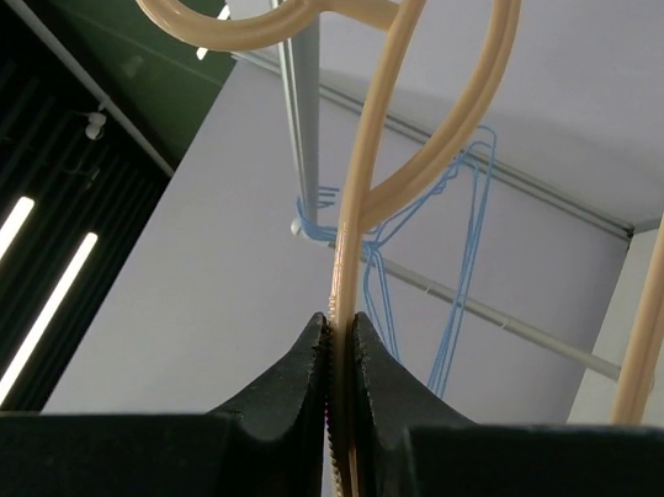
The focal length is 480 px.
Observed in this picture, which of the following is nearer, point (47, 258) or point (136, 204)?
point (47, 258)

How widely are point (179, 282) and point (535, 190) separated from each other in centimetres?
77.9

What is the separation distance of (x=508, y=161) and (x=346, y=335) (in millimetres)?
977

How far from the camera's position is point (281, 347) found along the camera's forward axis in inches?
38.78

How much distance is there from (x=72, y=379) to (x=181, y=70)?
1280 mm

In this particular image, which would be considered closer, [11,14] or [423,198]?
[423,198]

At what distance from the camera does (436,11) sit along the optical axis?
0.68 metres

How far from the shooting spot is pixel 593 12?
0.57 meters

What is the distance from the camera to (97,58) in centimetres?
214.0

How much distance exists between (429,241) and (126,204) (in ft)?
9.39

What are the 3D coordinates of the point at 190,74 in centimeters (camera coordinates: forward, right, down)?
(182.8, -52.9, -65.3)

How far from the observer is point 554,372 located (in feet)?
3.25

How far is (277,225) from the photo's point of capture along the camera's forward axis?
3.344 feet

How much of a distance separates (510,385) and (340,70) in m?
0.73

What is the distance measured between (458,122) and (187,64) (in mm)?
1834

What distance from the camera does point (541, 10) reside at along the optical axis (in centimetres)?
59.7

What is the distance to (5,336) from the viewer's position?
2754 millimetres

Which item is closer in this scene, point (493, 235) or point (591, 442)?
point (591, 442)

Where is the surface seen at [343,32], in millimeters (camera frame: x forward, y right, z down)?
(838, 20, -376)

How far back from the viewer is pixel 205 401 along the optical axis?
0.96m

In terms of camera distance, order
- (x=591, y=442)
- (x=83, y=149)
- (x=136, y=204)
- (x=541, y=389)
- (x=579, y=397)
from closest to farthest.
(x=591, y=442)
(x=579, y=397)
(x=541, y=389)
(x=83, y=149)
(x=136, y=204)

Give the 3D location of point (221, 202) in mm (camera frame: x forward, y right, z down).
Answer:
(1024, -231, -97)

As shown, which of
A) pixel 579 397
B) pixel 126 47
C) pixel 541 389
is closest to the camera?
pixel 579 397
